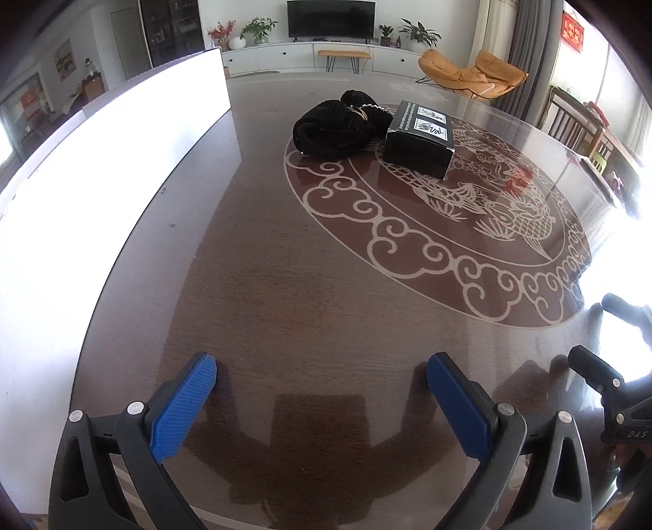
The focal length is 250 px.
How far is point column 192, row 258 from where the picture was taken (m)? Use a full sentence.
The camera is separated from point column 192, row 258 by 0.147 metres.

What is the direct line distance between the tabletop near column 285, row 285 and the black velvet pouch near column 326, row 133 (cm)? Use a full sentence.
The segment joining the tabletop near column 285, row 285 and the black velvet pouch near column 326, row 133 has a length of 13.0 centimetres.

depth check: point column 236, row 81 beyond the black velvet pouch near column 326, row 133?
yes

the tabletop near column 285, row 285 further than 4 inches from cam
yes

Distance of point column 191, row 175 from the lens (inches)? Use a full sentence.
From where the picture was taken, point column 191, row 175 is about 7.7 inches away.

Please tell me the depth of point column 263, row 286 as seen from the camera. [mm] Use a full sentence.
From the viewpoint of this photo, point column 263, row 286 is 136 millimetres away.

